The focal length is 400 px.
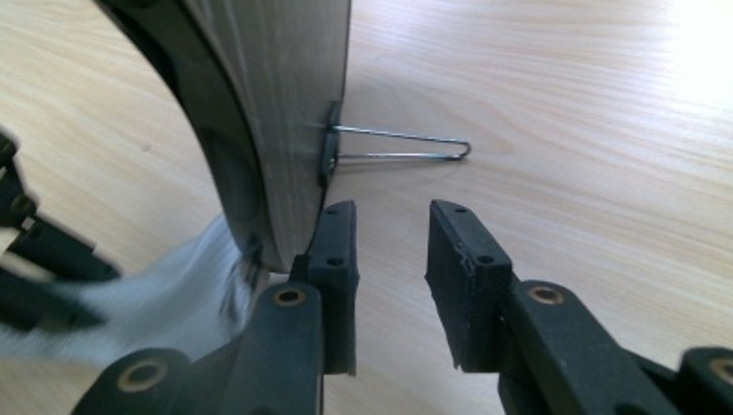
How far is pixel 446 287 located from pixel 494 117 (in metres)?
0.166

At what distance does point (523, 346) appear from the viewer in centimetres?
6.5

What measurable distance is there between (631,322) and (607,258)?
0.028 metres

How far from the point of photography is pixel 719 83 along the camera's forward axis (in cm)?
22.0

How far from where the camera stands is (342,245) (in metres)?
0.083

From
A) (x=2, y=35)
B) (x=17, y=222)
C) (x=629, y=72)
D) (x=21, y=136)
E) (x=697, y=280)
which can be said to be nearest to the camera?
(x=17, y=222)

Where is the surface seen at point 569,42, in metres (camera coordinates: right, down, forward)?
(0.128, -0.104, 0.252)

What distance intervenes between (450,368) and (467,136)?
12.4 cm

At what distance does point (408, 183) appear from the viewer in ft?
0.693

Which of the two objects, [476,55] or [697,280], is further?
[476,55]

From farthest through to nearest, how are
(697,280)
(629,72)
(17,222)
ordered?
(629,72)
(697,280)
(17,222)

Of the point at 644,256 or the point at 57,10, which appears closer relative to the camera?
the point at 644,256

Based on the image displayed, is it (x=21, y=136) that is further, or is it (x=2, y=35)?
(x=2, y=35)

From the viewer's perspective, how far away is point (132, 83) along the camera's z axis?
0.960 feet

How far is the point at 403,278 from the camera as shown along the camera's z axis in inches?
7.19

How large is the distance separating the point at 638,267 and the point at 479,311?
0.135 meters

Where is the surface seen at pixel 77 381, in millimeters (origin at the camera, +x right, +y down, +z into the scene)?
(-132, 79, 176)

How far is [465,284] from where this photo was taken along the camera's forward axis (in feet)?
0.252

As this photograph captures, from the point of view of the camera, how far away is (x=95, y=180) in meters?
0.244

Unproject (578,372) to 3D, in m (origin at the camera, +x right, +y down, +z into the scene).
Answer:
(0.028, 0.022, 0.053)

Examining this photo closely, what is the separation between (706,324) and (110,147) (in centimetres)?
33.0

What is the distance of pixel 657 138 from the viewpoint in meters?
0.206

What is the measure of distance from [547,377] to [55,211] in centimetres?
27.9
